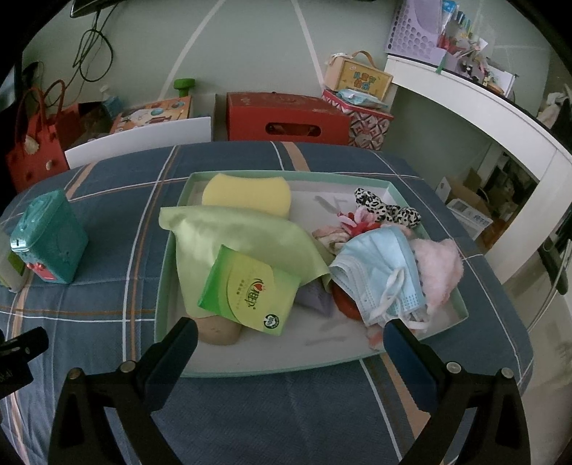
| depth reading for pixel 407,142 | 95.9 centimeters |
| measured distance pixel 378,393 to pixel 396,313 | 7.2 centimeters |
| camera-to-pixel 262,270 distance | 15.3 centimeters |
